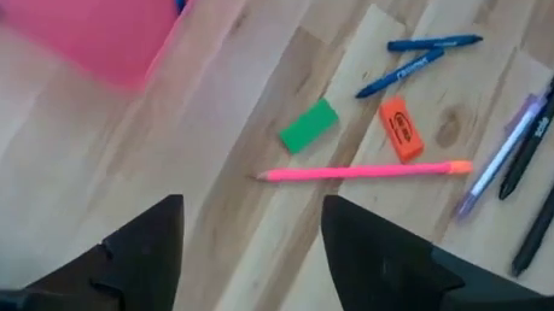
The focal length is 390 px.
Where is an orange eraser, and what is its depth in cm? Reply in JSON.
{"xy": [400, 128], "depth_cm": 30.6}
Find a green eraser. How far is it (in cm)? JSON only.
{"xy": [308, 124], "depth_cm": 29.4}
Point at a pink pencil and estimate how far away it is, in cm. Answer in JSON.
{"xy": [366, 171], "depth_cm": 29.9}
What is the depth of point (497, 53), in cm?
33.3
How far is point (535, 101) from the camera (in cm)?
33.6
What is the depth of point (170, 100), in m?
0.28
